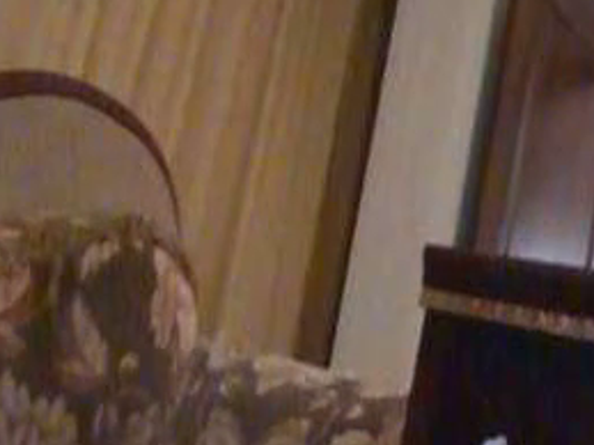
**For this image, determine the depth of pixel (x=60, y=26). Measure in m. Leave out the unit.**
2.50

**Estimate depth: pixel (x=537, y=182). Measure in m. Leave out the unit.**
2.80

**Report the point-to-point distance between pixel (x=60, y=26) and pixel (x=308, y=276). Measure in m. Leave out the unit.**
1.38

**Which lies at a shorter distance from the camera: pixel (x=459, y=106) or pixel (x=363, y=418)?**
pixel (x=363, y=418)

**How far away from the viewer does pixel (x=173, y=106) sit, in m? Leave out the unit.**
2.84

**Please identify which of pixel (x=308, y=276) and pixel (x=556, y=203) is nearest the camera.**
pixel (x=556, y=203)

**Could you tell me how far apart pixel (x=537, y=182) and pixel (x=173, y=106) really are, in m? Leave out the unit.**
1.38

